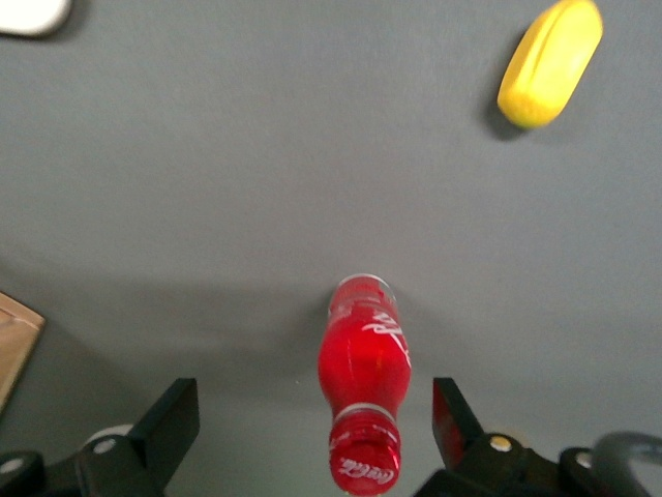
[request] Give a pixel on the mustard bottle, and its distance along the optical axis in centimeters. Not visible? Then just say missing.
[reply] missing
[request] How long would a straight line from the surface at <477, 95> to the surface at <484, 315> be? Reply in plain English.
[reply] About 17.3 cm, straight-line.
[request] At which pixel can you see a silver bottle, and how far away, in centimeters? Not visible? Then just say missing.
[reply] missing
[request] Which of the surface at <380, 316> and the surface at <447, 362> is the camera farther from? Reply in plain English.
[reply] The surface at <447, 362>, it's more distant.
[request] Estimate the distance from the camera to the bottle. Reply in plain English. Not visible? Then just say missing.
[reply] Approximately 17.7 cm.
